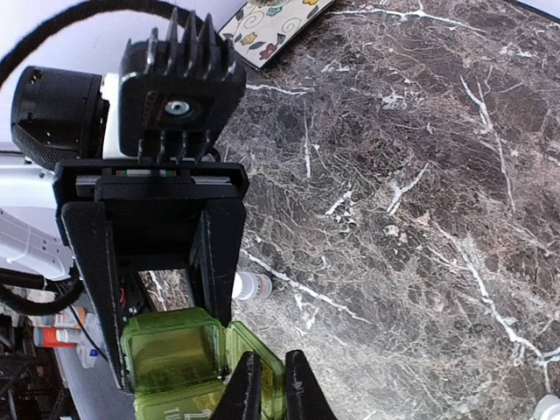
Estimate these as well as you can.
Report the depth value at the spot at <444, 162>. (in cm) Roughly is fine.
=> I'd estimate 28 centimeters.
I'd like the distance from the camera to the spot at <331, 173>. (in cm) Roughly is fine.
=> 35 centimeters, roughly.
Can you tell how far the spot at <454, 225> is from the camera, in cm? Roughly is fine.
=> It's roughly 26 centimeters from the lens.
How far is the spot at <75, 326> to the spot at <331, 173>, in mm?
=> Approximately 656 millimeters.
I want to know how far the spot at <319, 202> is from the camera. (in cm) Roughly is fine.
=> The spot at <319, 202> sits about 35 centimeters away.
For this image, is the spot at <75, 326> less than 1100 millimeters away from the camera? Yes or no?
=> Yes.
